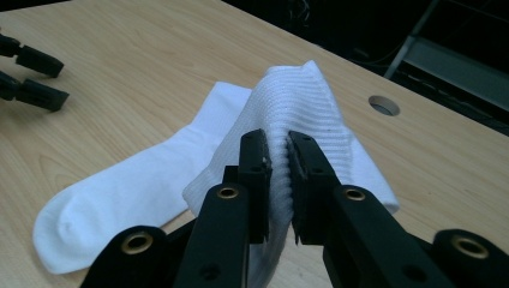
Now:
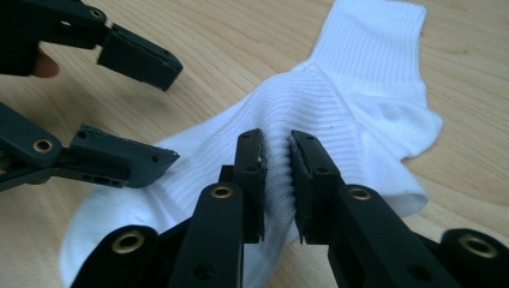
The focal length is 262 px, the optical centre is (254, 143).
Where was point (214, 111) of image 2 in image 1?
[125, 151]
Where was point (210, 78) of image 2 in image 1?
[126, 130]
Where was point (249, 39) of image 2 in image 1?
[156, 105]
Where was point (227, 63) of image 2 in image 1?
[139, 121]
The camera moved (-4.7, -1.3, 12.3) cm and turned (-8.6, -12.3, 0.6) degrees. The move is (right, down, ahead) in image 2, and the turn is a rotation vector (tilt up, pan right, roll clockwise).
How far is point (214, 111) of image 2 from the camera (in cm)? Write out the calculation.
Same point in image 1: (125, 151)
Lens distortion: small
Without the rotation = (125, 151) rotated by (8.6, 12.3, -0.6) degrees = (189, 113)
Shift in x = 189 - 214 = -25 px
Pixels from centre = 189 - 254 = -65 px
Depth = (focal length * move right - pixels from centre * move ahead) / shift = (262 * (-4.7) - (-65) * 12.3) / (-25) = (-1231.4 - (-799.5)) / (-25) = -431.9 / (-25) = 17.3 cm
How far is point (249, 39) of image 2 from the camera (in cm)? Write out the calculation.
Same point in image 1: (156, 105)
Lens distortion: small
Without the rotation = (156, 105) rotated by (8.6, 12.3, -0.6) degrees = (214, 68)
Shift in x = 214 - 249 = -35 px
Pixels from centre = 214 - 254 = -40 px
Depth = (focal length * move right - pixels from centre * move ahead) / shift = (262 * (-4.7) - (-40) * 12.3) / (-35) = (-1231.4 - (-492)) / (-35) = -739.4 / (-35) = 21.1 cm
